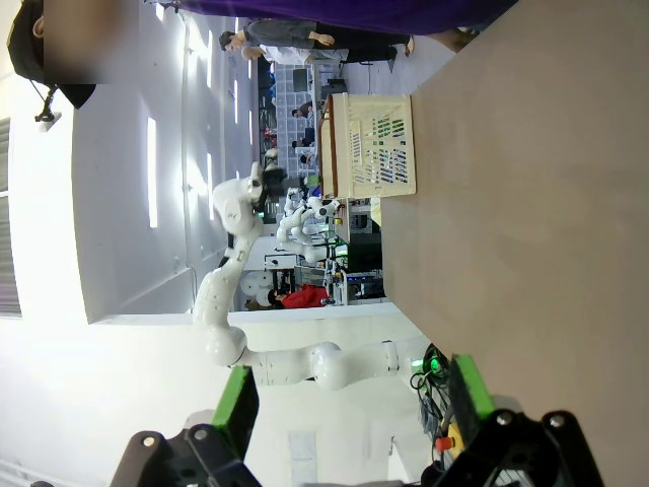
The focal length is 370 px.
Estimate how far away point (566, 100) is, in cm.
30.4
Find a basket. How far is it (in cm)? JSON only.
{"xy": [370, 147], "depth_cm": 80.3}
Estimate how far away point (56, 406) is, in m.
1.549
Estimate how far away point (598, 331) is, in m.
0.290
